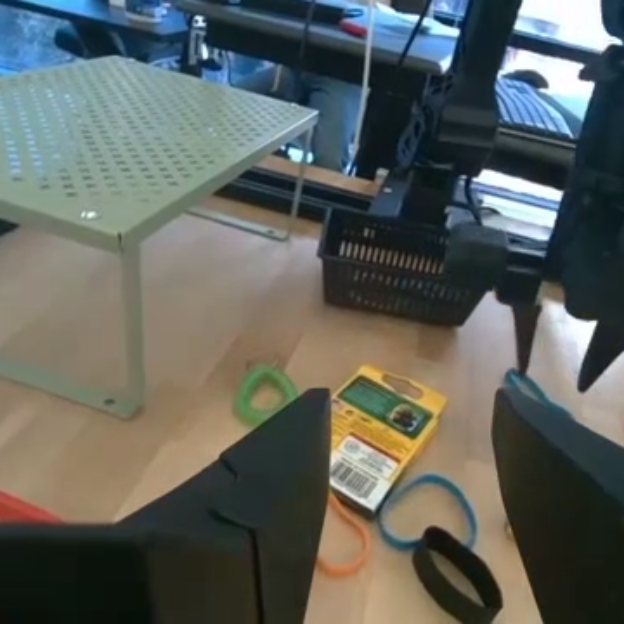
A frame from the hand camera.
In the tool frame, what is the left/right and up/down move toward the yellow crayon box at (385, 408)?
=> 0.8 centimeters right and 13.7 centimeters down.
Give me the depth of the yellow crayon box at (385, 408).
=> 39.1 centimeters.
